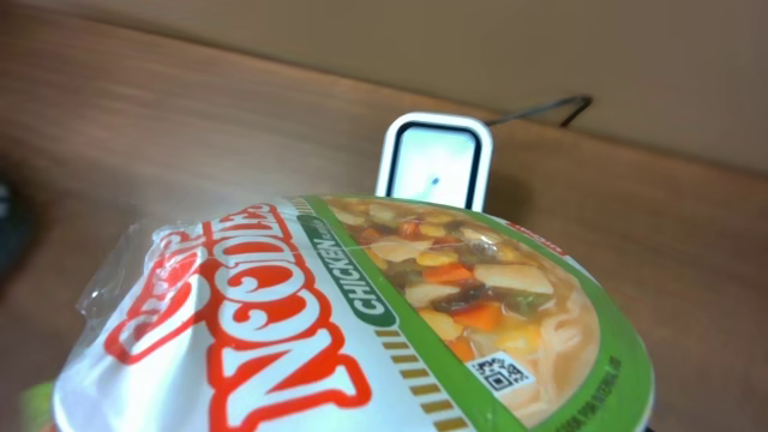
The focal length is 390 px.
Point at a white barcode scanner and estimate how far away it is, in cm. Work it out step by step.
Location: (438, 144)
Edge pixels: (383, 150), (488, 166)
Size in pixels = √((488 − 383)² + (166 − 150)²) = 106 px
Real size ≈ 8.9 cm
Distance = focal length × real size / size in pixels = 390 × 8.9 / 106 = 32.7 cm
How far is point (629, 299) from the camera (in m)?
0.344
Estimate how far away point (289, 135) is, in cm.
45.8
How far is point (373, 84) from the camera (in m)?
0.467
